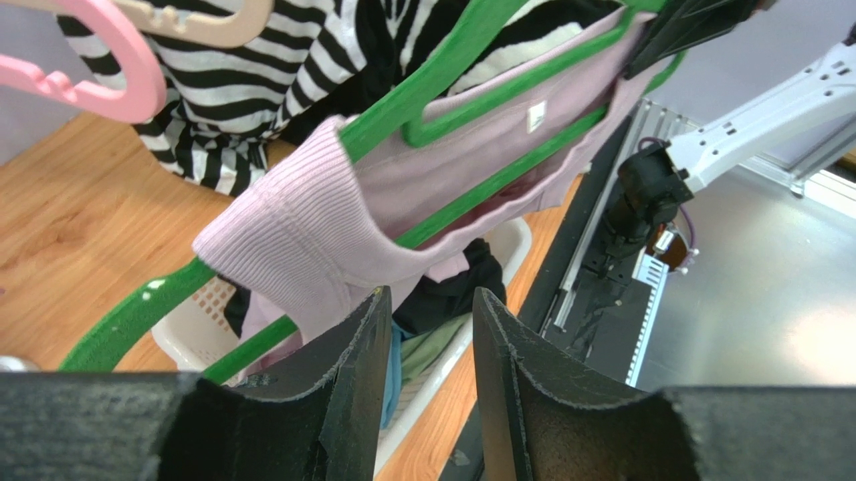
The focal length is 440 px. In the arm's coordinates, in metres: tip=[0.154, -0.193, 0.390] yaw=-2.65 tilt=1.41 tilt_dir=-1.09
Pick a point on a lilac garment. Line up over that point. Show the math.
Lilac garment: pixel (298, 239)
Spot straight below the gripper: (396, 436)
Gap right in the picture ≈ -0.042 m
Gap up in the picture ≈ 0.006 m
Picture right, in the arm's axes = (cos(yaw), sin(yaw)) = (cos(-2.65), sin(-2.65)) = (-0.882, -0.472)
Picture up, in the arm's axes = (-sin(yaw), cos(yaw)) = (0.472, -0.882)
Move = gap right × picture right + gap up × picture up = -0.042 × (-0.882, -0.472) + 0.006 × (0.472, -0.882) = (0.040, 0.015) m
Goal = tip + move = (0.154, -0.193) + (0.040, 0.015) = (0.194, -0.178) m
Length of the move = √(0.040² + 0.015²) = 0.043 m
Lined up already (within 0.02 m)? 0.043 ≥ 0.02, so no
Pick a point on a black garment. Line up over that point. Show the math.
Black garment: pixel (438, 301)
Spot straight below the gripper: (396, 436)
Gap right in the picture ≈ 0.030 m
Gap up in the picture ≈ 0.107 m
Picture right, in the arm's axes = (cos(yaw), sin(yaw)) = (cos(-2.65), sin(-2.65)) = (-0.882, -0.472)
Picture up, in the arm's axes = (-sin(yaw), cos(yaw)) = (0.472, -0.882)
Move = gap right × picture right + gap up × picture up = 0.030 × (-0.882, -0.472) + 0.107 × (0.472, -0.882) = (0.024, -0.109) m
Goal = tip + move = (0.154, -0.193) + (0.024, -0.109) = (0.178, -0.302) m
Length of the move = √(0.024² + (-0.109)²) = 0.112 m
Lined up already (within 0.02 m)? 0.112 ≥ 0.02, so no
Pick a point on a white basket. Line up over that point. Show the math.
White basket: pixel (194, 336)
Spot straight below the gripper: (396, 436)
Gap right in the picture ≈ -0.208 m
Gap up in the picture ≈ 0.076 m
Picture right, in the arm's axes = (cos(yaw), sin(yaw)) = (cos(-2.65), sin(-2.65)) = (-0.882, -0.472)
Picture up, in the arm's axes = (-sin(yaw), cos(yaw)) = (0.472, -0.882)
Move = gap right × picture right + gap up × picture up = -0.208 × (-0.882, -0.472) + 0.076 × (0.472, -0.882) = (0.219, 0.031) m
Goal = tip + move = (0.154, -0.193) + (0.219, 0.031) = (0.373, -0.162) m
Length of the move = √(0.219² + 0.031²) = 0.221 m
Lined up already (within 0.02 m)? 0.221 ≥ 0.02, so no
